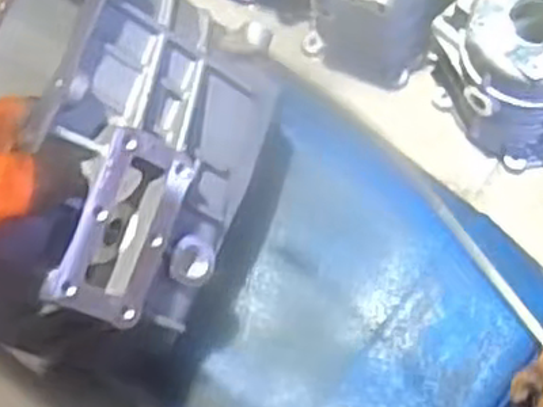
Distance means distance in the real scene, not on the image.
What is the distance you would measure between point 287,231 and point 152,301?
0.159 m

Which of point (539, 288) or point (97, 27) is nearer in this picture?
point (97, 27)

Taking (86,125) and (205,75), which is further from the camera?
(205,75)

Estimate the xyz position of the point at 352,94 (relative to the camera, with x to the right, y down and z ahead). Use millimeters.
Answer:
(87, -118, 978)

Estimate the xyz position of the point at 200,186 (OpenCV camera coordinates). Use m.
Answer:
(-0.047, -0.012, 0.614)

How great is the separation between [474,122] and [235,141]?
383mm

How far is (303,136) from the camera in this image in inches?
28.84

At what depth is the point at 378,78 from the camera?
38.44 inches

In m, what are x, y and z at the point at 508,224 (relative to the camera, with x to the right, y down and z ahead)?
(0.241, 0.022, 0.919)

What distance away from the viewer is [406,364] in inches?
26.30

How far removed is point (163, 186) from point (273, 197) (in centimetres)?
16.8

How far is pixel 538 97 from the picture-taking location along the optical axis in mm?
808

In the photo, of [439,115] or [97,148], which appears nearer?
[97,148]

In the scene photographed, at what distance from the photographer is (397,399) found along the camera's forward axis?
0.657m

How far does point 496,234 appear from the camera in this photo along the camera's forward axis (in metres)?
0.726

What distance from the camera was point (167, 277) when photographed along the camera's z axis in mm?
591

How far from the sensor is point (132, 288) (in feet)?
1.829

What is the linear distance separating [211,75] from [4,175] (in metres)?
0.183

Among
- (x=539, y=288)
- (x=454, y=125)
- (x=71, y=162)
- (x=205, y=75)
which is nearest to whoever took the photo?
(x=71, y=162)

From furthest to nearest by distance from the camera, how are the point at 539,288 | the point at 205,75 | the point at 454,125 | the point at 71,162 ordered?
the point at 454,125 → the point at 539,288 → the point at 205,75 → the point at 71,162

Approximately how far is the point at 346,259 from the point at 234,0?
17.52 inches

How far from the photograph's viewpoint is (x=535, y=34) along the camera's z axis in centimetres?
80.3

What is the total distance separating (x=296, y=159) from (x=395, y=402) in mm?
203
